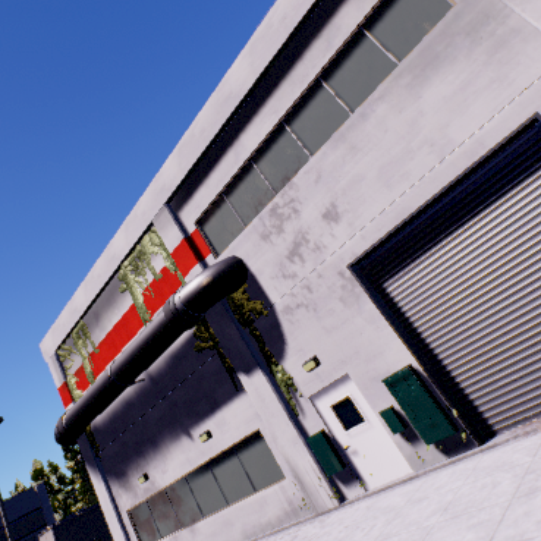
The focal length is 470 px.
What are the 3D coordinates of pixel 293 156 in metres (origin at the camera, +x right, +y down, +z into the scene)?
(0.57, -3.15, 12.74)

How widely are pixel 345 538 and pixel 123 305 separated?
11.5 metres

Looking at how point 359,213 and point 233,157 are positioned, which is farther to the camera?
point 233,157

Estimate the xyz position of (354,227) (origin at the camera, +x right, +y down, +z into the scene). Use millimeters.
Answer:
(1947, -1103, 11920)

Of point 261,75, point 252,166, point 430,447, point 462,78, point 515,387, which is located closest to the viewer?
point 462,78

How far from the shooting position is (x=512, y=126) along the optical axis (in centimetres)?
969

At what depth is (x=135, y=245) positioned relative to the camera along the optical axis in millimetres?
16996

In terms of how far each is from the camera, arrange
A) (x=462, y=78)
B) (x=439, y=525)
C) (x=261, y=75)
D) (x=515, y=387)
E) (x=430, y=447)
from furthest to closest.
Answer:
(x=261, y=75) → (x=430, y=447) → (x=515, y=387) → (x=462, y=78) → (x=439, y=525)

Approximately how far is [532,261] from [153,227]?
11.2 meters

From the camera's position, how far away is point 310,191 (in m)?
12.5

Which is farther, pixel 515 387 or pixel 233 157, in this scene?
pixel 233 157

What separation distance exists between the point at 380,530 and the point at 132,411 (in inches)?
474

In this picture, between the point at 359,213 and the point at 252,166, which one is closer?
the point at 359,213

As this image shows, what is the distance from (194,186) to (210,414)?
7.46 meters

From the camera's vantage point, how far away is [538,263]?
33.3 feet

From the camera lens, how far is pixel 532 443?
9026mm

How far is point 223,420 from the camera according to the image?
612 inches

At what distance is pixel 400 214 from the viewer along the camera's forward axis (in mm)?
11213

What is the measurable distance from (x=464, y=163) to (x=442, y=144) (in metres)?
0.60

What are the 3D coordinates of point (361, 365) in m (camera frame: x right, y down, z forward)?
(2.10, 2.25, 12.39)

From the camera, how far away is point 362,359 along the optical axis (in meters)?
12.3

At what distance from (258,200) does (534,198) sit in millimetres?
6552

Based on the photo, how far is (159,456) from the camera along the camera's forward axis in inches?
704
